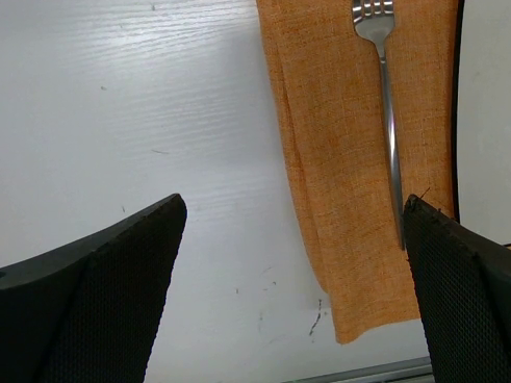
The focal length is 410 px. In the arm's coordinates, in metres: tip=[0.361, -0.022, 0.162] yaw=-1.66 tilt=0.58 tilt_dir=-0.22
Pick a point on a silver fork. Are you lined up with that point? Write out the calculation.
Silver fork: pixel (372, 16)
Spot straight below the gripper: (283, 120)
Error right in the picture ≈ 0.056 m
Error up in the picture ≈ 0.067 m
Picture right, in the arm's axes = (cos(yaw), sin(yaw)) = (cos(-1.66), sin(-1.66)) = (-0.089, -0.996)
Picture up, in the arm's axes = (-sin(yaw), cos(yaw)) = (0.996, -0.089)
Move = error right * picture right + error up * picture up = 0.056 * (-0.089, -0.996) + 0.067 * (0.996, -0.089) = (0.062, -0.062) m
Target = tip + move = (0.361, -0.022) + (0.062, -0.062) = (0.423, -0.084) m
Length of the move = sqrt(0.062^2 + (-0.062)^2) = 0.088 m
Lined up (within 0.02 m)? 0.088 >= 0.02, so no
